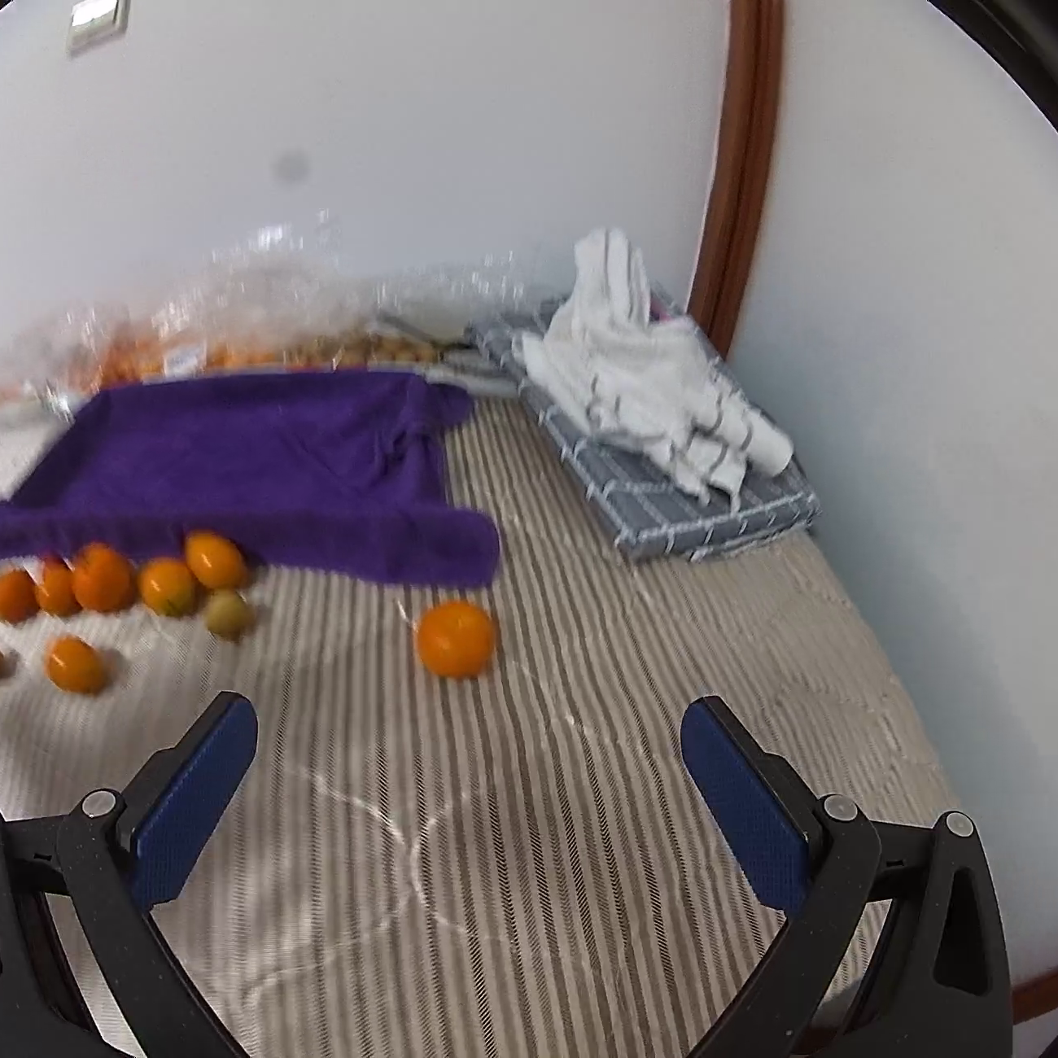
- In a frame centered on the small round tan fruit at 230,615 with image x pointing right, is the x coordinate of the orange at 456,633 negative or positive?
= positive
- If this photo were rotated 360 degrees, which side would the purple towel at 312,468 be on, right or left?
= left
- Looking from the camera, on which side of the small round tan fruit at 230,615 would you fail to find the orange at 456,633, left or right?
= left
